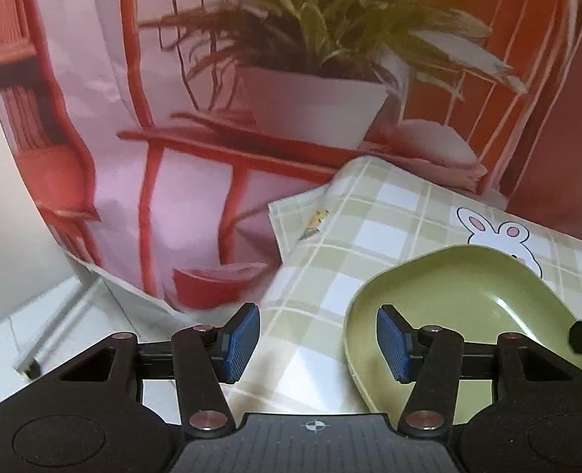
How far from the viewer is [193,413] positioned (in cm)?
6.3

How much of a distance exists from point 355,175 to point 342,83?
86 millimetres

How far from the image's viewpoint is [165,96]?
1.202 feet

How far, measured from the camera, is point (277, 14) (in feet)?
0.883

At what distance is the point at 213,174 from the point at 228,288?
0.485ft

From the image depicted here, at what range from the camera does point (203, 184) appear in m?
0.437

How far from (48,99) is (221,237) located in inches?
12.14

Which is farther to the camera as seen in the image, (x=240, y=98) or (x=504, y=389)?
(x=240, y=98)

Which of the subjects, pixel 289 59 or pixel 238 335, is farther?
pixel 289 59

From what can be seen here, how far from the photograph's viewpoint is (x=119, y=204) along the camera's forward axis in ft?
1.571

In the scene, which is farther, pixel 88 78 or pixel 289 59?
pixel 88 78

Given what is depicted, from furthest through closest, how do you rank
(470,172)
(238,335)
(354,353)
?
(470,172) > (354,353) > (238,335)

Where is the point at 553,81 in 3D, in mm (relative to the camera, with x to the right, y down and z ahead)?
(214, -127, 225)

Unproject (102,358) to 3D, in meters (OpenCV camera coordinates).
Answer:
(-0.051, 0.033, 0.085)

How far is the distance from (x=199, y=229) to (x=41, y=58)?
31.7cm

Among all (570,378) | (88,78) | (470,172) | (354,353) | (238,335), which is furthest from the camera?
(88,78)

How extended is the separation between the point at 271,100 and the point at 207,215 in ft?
0.555

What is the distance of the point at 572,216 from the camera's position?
304 mm

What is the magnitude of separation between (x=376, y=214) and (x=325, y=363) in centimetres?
13.9

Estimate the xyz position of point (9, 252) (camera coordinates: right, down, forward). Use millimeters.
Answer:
(-644, 43, 654)

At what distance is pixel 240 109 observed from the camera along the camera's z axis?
359 millimetres

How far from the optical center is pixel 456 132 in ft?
0.996

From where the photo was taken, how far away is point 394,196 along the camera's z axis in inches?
12.07
